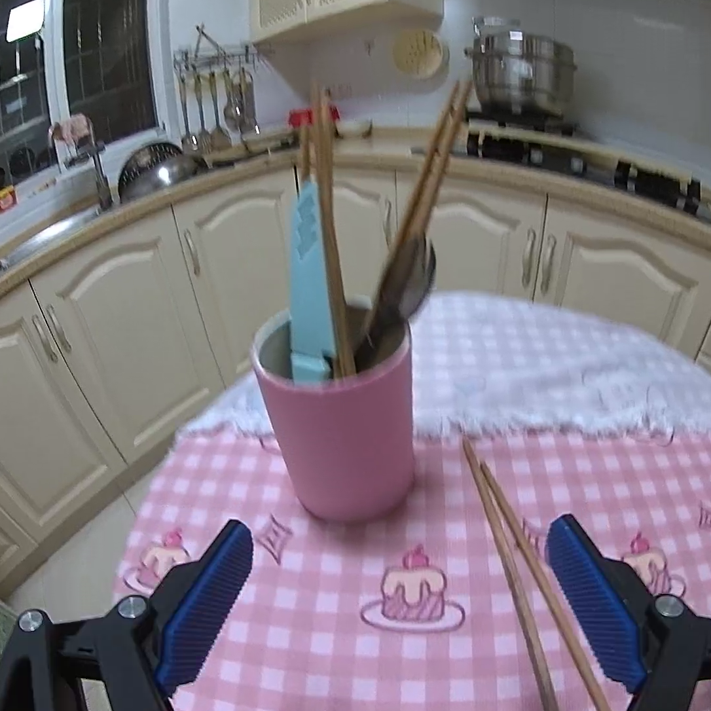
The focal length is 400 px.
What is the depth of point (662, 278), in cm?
64.7
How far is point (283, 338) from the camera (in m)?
0.215
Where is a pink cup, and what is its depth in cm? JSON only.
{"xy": [346, 434], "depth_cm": 18.8}
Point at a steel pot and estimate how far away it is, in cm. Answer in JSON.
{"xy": [505, 86], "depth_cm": 74.9}
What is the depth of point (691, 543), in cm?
21.1
